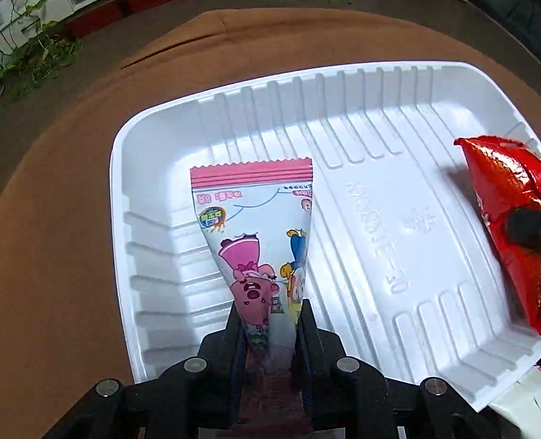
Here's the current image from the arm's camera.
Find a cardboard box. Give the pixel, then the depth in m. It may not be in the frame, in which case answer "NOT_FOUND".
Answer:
NOT_FOUND
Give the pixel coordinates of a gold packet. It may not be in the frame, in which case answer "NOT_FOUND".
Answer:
NOT_FOUND
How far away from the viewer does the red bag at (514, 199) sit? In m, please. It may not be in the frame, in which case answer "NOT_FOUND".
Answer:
0.128
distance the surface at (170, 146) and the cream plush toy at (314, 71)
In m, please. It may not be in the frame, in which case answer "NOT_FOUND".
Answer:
NOT_FOUND
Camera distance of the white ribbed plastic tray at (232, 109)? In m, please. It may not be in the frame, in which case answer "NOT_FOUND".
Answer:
0.172
